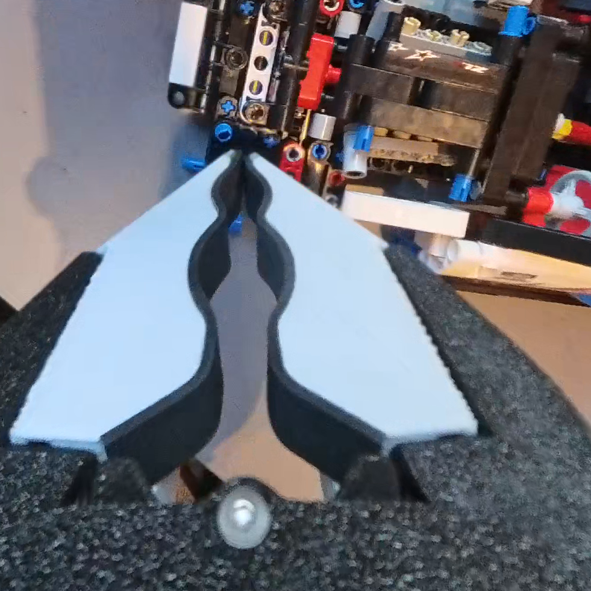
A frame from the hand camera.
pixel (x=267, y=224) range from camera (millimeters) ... 103
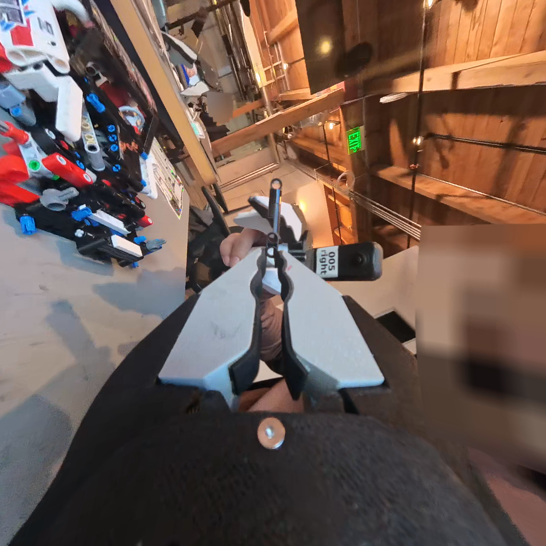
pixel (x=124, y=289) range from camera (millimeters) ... 175
